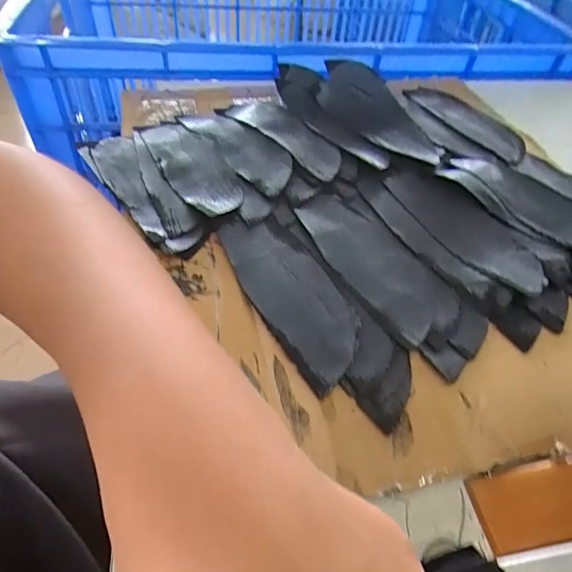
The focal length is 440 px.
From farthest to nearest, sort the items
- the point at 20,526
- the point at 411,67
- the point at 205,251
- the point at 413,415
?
1. the point at 411,67
2. the point at 20,526
3. the point at 205,251
4. the point at 413,415

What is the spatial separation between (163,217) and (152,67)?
0.25 m

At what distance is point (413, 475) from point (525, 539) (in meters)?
0.05

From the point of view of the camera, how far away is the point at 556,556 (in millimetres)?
172

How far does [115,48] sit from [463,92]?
1.136ft

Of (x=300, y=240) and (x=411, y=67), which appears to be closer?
(x=300, y=240)

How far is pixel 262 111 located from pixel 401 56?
0.669ft

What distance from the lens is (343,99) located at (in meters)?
0.39

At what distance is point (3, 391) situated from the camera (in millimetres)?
389

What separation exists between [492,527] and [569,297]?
0.486 feet

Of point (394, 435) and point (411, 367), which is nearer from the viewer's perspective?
point (394, 435)

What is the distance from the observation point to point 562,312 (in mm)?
257

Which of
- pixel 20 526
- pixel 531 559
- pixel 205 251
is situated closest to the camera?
pixel 531 559

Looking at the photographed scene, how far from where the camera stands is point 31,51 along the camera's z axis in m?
0.41

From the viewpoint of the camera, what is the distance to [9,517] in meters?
0.33

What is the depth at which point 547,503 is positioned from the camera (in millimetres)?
186

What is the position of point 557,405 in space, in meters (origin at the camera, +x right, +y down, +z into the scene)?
(0.134, 0.059, 0.218)

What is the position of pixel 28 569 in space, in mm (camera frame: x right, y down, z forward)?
(-190, 209, 325)

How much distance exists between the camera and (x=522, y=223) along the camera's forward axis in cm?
30.2

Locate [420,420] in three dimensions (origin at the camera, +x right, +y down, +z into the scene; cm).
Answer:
(6.4, 6.4, 21.0)

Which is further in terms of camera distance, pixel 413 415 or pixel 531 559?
pixel 413 415

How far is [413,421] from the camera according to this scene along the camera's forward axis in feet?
0.69

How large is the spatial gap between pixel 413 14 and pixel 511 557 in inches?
38.74
